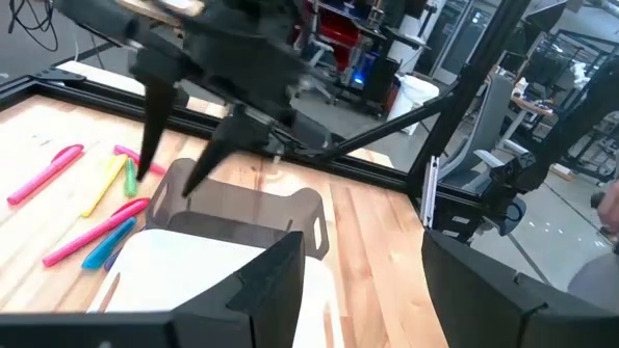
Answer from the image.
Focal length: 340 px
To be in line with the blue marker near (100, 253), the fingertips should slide 262 mm to the left.
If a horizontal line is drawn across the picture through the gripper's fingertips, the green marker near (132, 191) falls above it.
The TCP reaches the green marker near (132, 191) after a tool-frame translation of 287 mm to the left, 102 mm down and 329 mm forward.
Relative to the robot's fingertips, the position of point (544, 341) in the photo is lower.
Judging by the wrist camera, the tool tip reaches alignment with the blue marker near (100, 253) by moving down.
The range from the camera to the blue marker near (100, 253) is 357 mm.
